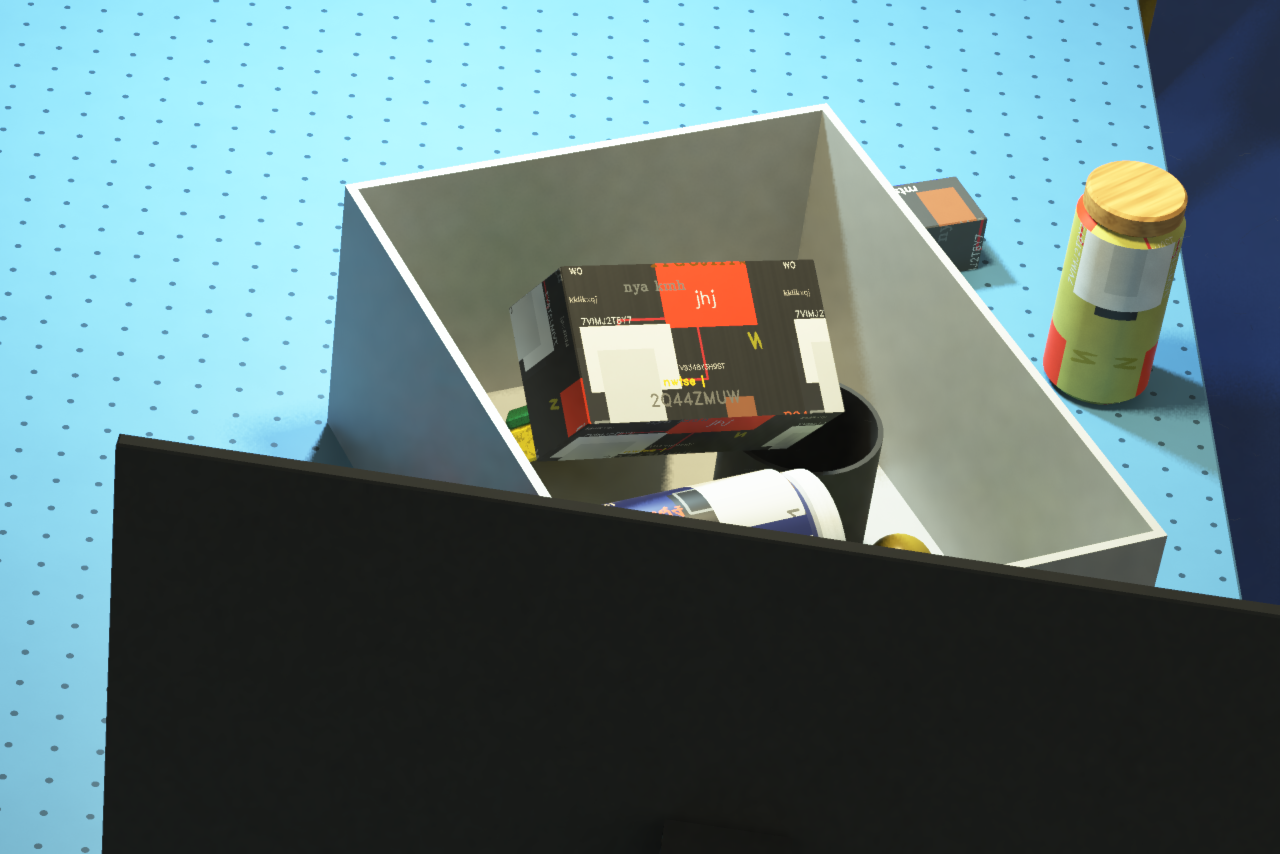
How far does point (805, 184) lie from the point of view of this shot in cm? roughly 235 centimeters
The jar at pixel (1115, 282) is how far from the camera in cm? roughly 234 centimeters
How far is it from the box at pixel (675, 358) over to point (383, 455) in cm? roughly 22 centimeters
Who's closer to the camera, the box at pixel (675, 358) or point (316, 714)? point (316, 714)
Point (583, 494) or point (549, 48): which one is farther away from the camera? point (549, 48)
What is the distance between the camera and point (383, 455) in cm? roughly 223 centimeters
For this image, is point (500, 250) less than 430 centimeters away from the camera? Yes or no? yes
